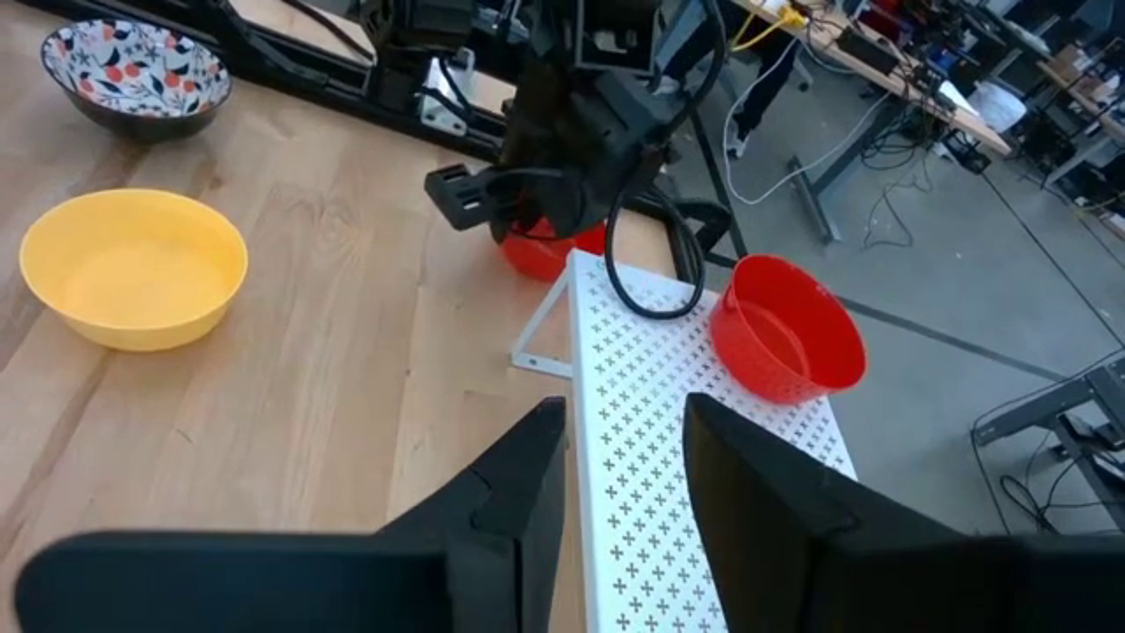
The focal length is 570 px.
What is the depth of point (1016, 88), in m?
4.63
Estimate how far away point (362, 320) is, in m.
0.46
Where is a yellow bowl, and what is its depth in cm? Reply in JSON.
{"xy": [134, 257], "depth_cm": 40.3}
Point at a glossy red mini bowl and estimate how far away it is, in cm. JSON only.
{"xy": [786, 340], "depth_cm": 45.9}
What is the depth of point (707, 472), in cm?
9.0
